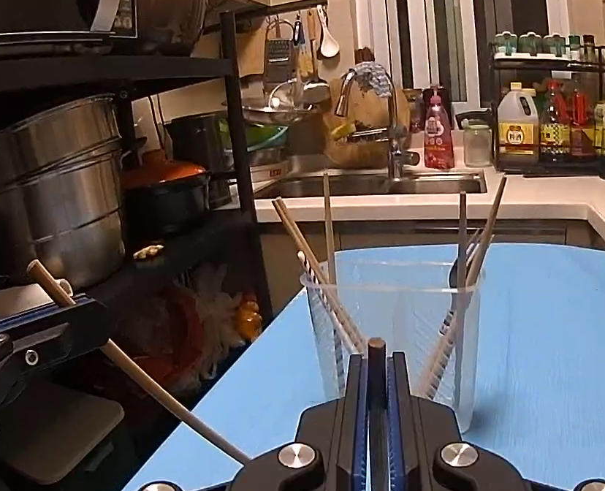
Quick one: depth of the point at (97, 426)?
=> around 27.0 inches
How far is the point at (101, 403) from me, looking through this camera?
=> around 29.4 inches
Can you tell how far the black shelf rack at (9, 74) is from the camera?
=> around 18.0 inches
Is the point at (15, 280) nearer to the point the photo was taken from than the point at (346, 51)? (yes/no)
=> yes
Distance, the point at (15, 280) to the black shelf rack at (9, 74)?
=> around 13.5 inches
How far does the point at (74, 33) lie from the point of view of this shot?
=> around 21.4 inches
